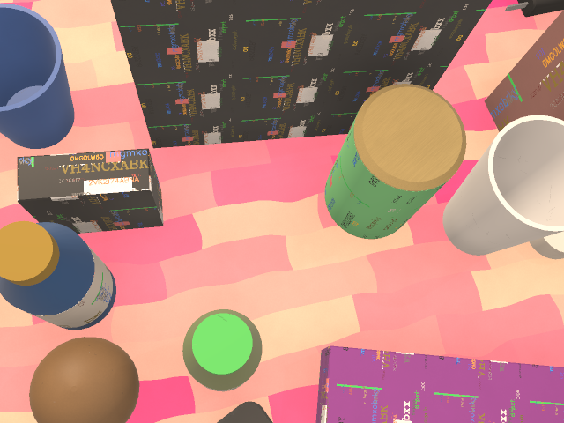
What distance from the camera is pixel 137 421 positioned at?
424 mm

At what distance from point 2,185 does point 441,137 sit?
0.991 ft

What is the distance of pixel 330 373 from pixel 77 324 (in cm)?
16.3

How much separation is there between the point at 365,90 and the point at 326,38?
76mm

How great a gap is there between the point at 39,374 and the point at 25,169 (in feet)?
0.39

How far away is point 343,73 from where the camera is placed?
0.40 meters

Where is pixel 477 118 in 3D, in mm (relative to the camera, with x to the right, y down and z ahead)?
(154, -74, 507)

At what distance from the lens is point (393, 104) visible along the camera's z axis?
0.37 meters

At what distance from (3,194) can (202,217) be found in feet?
0.45

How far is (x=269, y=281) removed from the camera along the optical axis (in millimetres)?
457

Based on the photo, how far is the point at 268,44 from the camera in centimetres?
35.3

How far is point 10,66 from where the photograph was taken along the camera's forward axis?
452mm

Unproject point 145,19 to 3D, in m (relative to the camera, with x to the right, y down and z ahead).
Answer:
(-0.066, -0.093, 0.318)

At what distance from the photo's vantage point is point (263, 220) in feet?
1.54

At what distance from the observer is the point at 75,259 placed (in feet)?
1.15

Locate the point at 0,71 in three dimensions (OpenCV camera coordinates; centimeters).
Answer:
(-19.2, -9.5, 45.0)

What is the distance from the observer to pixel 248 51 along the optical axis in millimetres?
358

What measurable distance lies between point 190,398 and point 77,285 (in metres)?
0.12
